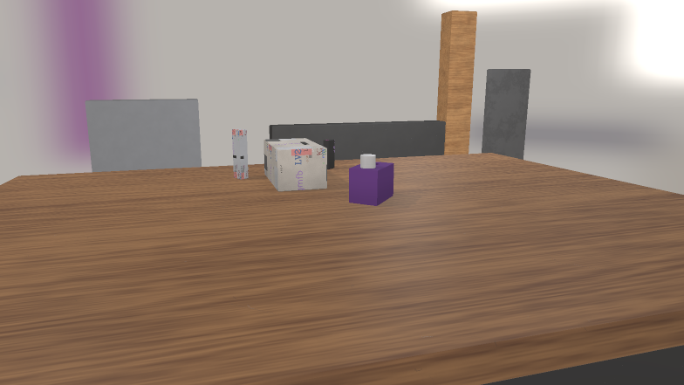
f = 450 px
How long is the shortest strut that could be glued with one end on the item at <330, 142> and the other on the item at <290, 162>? 49 mm
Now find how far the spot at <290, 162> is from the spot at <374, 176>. 156 mm
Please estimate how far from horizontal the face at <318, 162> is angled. 90 deg
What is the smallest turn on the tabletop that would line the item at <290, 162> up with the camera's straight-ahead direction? 18 deg
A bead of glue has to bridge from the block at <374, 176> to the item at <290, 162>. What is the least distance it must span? 70 mm
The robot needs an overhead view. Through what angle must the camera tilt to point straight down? 77 deg
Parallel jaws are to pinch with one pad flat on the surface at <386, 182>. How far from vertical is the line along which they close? 90 deg
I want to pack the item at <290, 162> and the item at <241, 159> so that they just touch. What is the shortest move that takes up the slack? 35 mm
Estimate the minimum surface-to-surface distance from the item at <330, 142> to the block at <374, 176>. 213 mm
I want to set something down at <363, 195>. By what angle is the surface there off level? 90 deg
